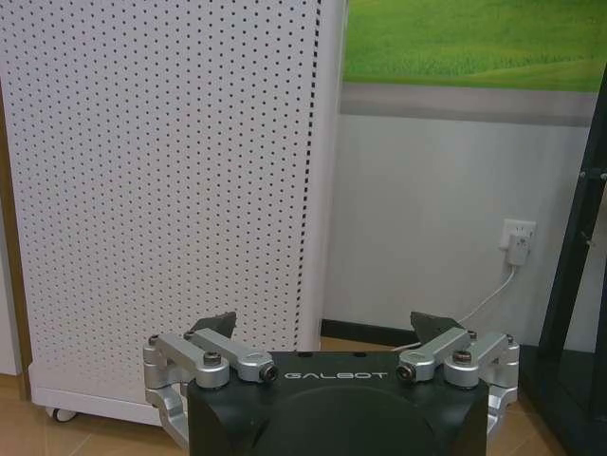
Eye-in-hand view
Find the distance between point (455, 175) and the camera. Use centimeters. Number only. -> 103.5
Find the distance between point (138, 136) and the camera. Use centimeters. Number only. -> 59.5
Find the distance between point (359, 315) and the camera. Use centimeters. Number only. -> 117.8
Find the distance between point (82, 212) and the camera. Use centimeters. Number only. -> 64.2
